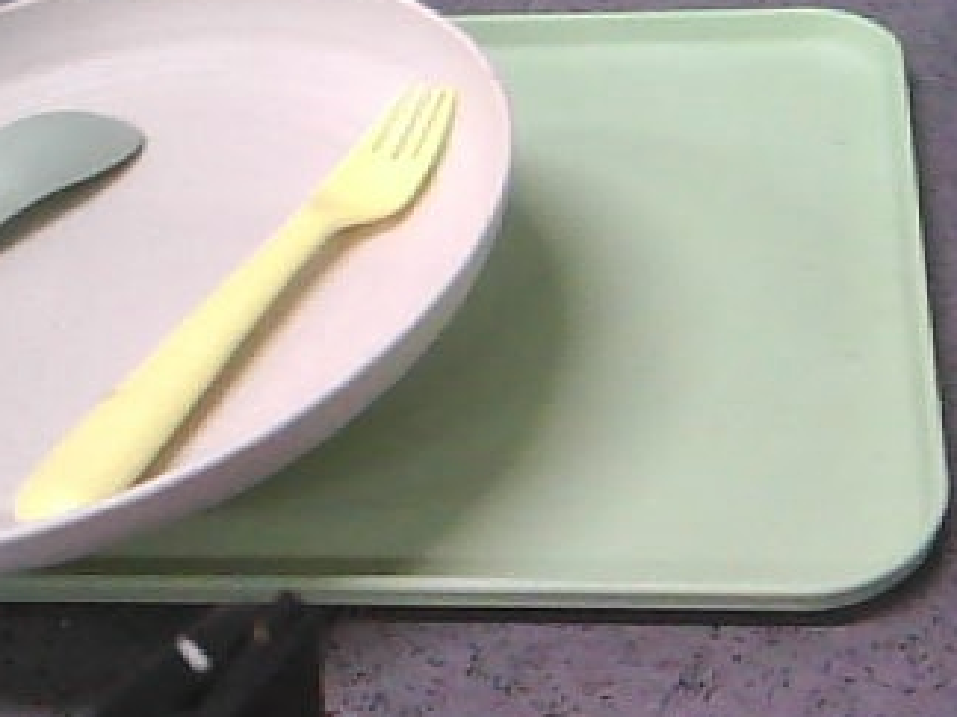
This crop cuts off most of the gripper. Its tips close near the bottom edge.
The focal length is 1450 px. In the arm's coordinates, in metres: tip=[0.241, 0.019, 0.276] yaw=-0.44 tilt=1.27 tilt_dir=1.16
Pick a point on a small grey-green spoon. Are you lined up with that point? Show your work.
Small grey-green spoon: pixel (45, 154)
Going straight down, the gripper lands: below the image
Gap right in the image: about -0.214 m
Gap up in the image: about 0.318 m
Image right, in the arm's axes = (cos(yaw), sin(yaw)) = (cos(-0.44), sin(-0.44)) = (0.905, -0.426)
Image up, in the arm's axes = (-sin(yaw), cos(yaw)) = (0.426, 0.905)
Move = gap right * image right + gap up * image up = -0.214 * (0.905, -0.426) + 0.318 * (0.426, 0.905) = (-0.058, 0.379) m
Target = tip + move = (0.241, 0.019) + (-0.058, 0.379) = (0.183, 0.398) m
Length of the move = sqrt((-0.058)^2 + 0.379^2) = 0.383 m
Lined up (within 0.02 m)? 0.383 >= 0.02, so no
